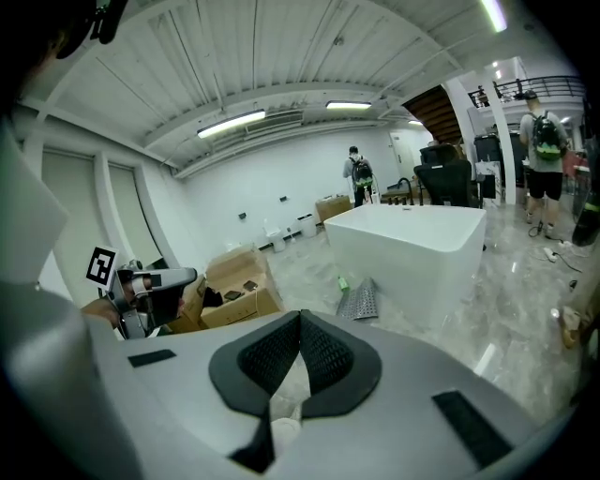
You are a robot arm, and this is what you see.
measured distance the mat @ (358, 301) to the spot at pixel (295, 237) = 2.85 m
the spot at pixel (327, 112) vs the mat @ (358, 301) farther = the spot at pixel (327, 112)
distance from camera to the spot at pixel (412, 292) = 0.74 m
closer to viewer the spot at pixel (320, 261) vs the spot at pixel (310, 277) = the spot at pixel (310, 277)
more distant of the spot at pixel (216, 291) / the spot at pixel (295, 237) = the spot at pixel (295, 237)
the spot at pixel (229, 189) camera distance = 3.22 m
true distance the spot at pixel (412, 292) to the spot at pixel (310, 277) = 1.17 m
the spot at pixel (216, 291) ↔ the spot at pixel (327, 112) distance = 4.41 m
